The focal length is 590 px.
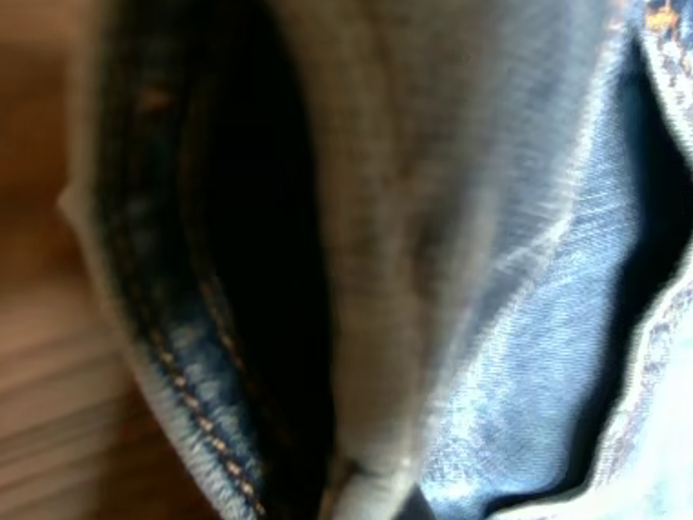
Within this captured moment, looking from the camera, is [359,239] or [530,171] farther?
[530,171]

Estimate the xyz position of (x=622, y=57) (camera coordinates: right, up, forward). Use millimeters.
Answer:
(62, 46, 133)

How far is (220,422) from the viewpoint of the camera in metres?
0.10

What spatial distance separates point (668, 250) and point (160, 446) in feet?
0.44

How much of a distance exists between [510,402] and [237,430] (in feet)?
0.24

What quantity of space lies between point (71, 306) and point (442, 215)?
0.231 feet

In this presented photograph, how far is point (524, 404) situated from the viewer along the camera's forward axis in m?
0.14

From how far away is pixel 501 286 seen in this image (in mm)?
131

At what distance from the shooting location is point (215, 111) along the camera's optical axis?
0.319 feet

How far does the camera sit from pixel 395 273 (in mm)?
107

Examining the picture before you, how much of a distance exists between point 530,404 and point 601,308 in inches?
1.21

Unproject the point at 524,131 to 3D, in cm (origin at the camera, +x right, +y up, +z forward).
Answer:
(3.7, 2.7, 12.3)

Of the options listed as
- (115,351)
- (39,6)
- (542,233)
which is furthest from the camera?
(542,233)

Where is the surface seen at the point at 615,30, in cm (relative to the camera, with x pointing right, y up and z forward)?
(5.9, 5.1, 13.0)

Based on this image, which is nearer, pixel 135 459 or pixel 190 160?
pixel 190 160

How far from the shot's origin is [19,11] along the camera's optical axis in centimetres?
8.9

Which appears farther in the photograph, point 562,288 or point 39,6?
point 562,288

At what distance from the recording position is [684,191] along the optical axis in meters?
0.15

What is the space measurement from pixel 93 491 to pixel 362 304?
0.07m

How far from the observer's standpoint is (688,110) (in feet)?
0.48

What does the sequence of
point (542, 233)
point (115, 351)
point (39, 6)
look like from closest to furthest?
point (39, 6), point (115, 351), point (542, 233)

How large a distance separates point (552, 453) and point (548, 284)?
45mm

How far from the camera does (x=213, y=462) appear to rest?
3.72 inches
